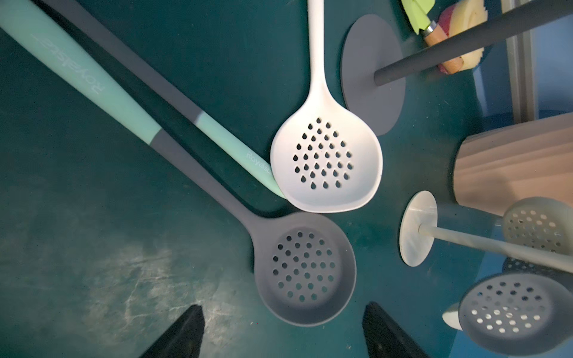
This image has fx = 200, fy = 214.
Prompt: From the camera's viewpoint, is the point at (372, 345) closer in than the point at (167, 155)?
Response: Yes.

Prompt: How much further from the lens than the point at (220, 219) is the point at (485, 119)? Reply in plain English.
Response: Along the depth axis, the point at (485, 119) lies beyond the point at (220, 219) by 311 mm.

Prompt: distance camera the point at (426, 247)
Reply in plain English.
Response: Measured from the camera, the point at (426, 247) is 406 mm away.

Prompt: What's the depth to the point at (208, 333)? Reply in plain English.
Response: The point at (208, 333) appears at a camera distance of 191 mm.

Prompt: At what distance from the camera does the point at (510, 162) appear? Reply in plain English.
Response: The scene depth at the point at (510, 162) is 353 mm.

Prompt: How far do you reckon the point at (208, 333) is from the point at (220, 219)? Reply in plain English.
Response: The estimated distance from the point at (220, 219) to the point at (208, 333) is 104 mm.

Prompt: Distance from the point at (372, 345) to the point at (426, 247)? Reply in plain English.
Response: Measured point to point, the point at (426, 247) and the point at (372, 345) are 415 mm apart.

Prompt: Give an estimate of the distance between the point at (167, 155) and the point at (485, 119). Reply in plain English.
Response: The distance from the point at (167, 155) to the point at (485, 119) is 699 mm.

